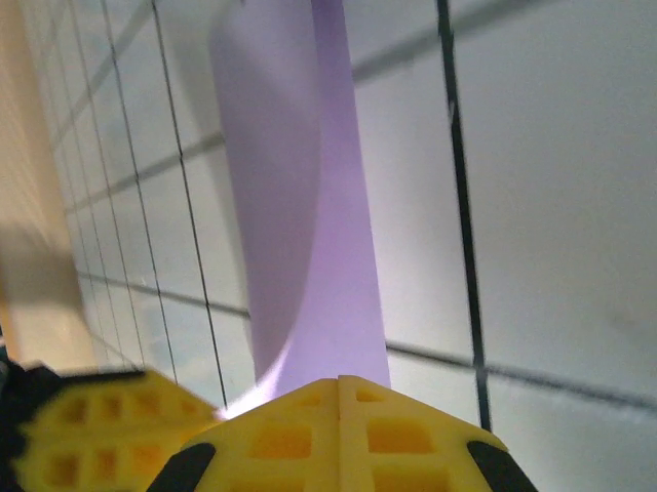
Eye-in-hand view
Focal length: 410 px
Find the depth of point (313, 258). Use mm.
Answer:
179
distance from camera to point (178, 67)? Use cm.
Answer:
24.4
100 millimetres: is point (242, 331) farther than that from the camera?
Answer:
yes
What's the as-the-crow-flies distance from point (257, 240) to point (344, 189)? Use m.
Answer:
0.073
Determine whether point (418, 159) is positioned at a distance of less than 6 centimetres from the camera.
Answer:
no
